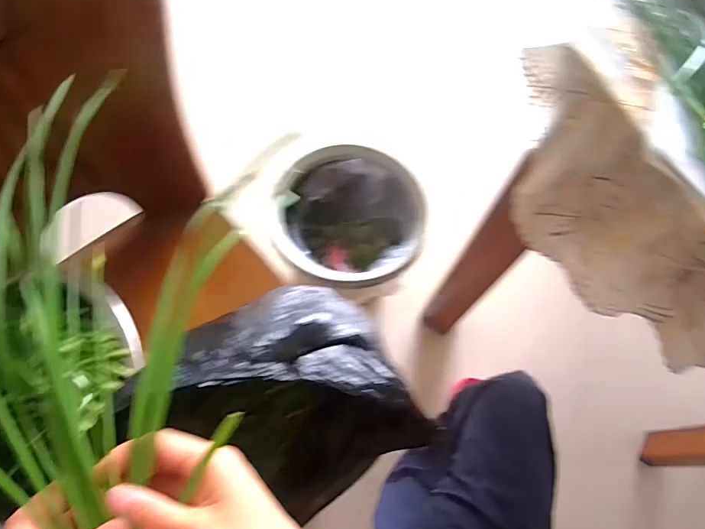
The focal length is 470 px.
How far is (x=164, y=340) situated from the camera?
239 millimetres

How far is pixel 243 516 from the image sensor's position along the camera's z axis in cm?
20.6

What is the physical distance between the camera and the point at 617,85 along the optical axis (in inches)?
12.66

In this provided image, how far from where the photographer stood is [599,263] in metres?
0.419

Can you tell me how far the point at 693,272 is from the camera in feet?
1.044

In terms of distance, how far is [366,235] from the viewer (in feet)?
3.079

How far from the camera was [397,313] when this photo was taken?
3.292ft

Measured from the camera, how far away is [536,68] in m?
0.374

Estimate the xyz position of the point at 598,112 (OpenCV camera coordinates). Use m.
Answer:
(0.202, -0.132, 0.338)

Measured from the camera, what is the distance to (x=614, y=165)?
1.135 feet
